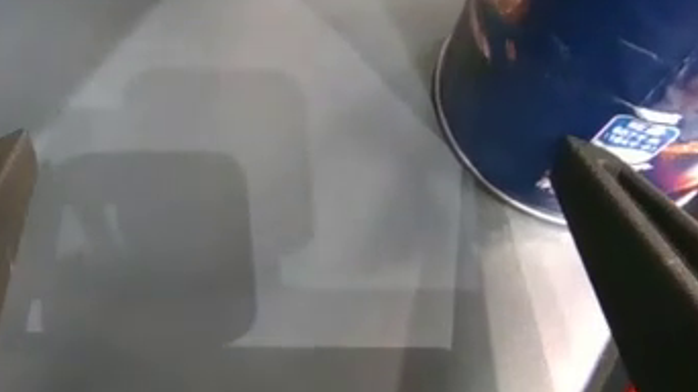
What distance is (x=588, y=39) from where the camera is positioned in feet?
0.357

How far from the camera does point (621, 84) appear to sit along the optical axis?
0.369 feet

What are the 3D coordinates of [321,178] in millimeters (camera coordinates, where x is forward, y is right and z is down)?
(161, -7, -4)

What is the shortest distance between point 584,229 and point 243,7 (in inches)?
4.16

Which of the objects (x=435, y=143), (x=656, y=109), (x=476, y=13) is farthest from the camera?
(x=435, y=143)

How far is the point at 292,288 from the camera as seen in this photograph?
150 millimetres

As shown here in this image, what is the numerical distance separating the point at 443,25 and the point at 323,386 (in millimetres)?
98

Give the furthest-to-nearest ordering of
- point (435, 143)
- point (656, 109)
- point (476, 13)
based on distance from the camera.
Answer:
point (435, 143)
point (476, 13)
point (656, 109)

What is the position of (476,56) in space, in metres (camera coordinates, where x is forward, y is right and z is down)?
(0.139, 0.025, -0.028)

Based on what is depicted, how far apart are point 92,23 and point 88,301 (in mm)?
77

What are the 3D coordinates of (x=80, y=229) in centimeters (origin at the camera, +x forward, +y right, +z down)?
(15.1, -6.4, 0.8)

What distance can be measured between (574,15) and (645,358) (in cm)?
5.3

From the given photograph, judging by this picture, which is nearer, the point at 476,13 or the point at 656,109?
the point at 656,109

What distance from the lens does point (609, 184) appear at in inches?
4.57

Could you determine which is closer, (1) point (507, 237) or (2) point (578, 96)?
(2) point (578, 96)

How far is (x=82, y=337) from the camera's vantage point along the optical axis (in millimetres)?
142

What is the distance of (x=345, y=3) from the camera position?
182 millimetres

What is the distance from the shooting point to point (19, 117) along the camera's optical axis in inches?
6.31

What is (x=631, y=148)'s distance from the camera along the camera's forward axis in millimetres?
126

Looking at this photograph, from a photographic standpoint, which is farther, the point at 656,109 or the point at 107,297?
the point at 107,297

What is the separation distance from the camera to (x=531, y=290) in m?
0.155

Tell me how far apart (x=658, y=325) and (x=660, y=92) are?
35mm

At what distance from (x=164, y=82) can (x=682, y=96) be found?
0.377ft
